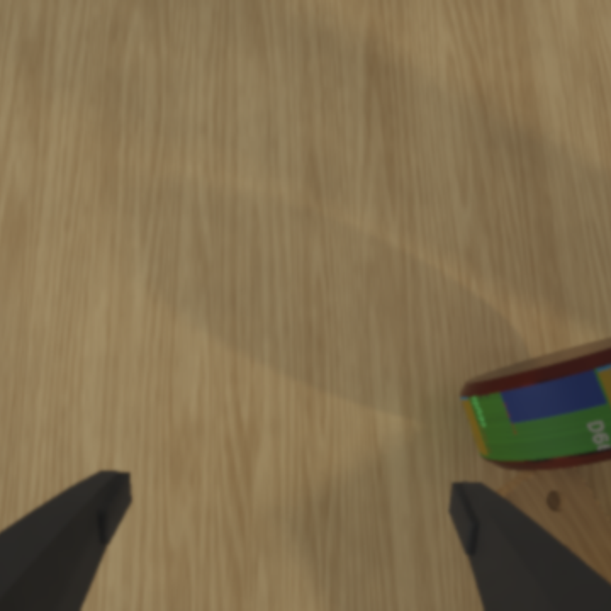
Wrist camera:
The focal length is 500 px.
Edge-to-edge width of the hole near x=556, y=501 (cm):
1
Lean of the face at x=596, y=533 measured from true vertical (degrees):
90
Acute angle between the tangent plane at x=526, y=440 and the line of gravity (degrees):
32
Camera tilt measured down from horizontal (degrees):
77
